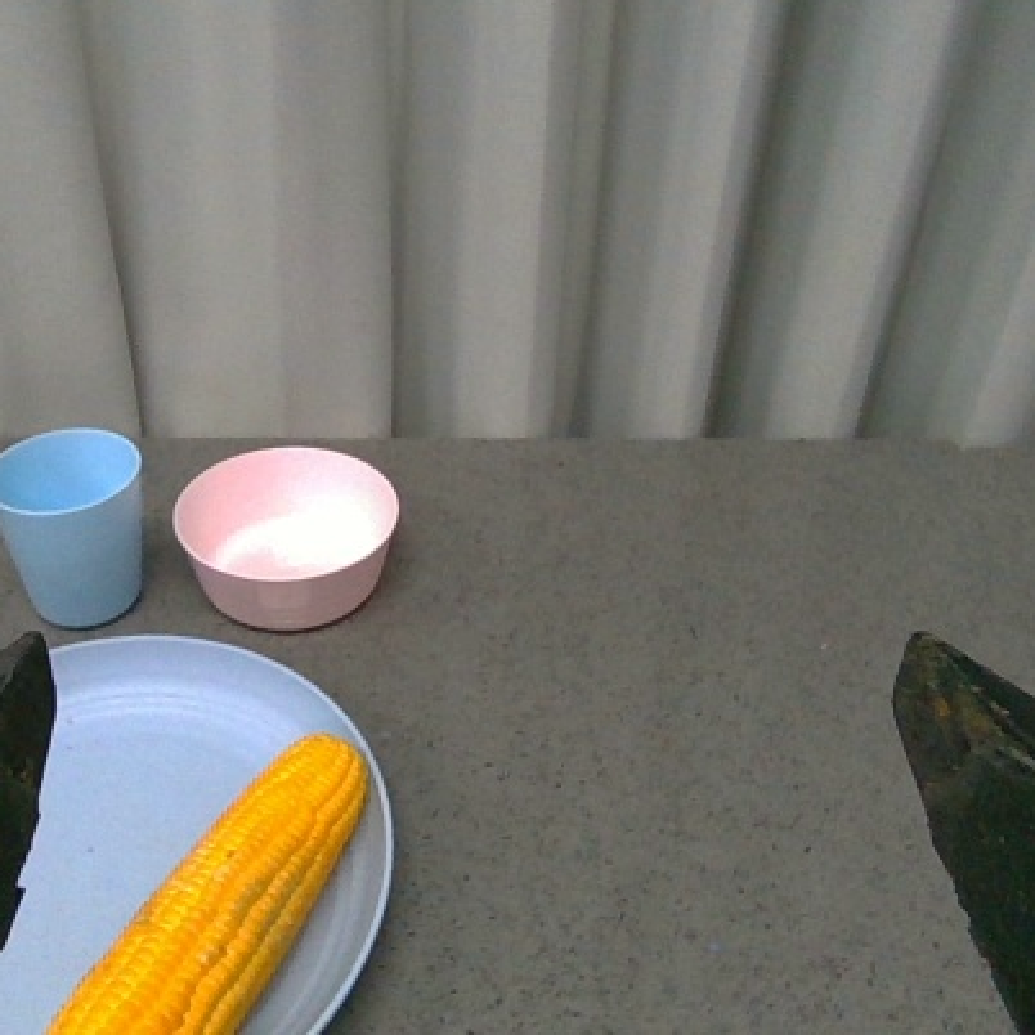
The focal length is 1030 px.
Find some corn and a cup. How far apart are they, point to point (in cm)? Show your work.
Corn: pixel (207, 943), depth ≈ 33.3 cm
Cup: pixel (65, 487), depth ≈ 56.0 cm
Offset in the image plane ≈ 17.7 cm
Depth offset = 56.0 - 33.3 = 22.7 cm
Distance = sqrt(offset in the image plane^2 + depth offset^2) = sqrt(17.7^2 + 22.7^2) = 28.8 cm
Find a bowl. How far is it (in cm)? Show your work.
Pixel: (281, 526)
Edge pixels: (178, 538), (390, 538)
Span in pixels = 390 - 178 = 212 px
True span ≈ 11.5 cm
Distance = focal length * true span / span in pixels = 1030 * 11.5 / 212 = 55.9 cm
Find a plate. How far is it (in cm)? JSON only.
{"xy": [168, 719], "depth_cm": 47.4}
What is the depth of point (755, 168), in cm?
63.5
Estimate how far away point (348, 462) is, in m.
0.60
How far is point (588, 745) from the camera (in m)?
0.47
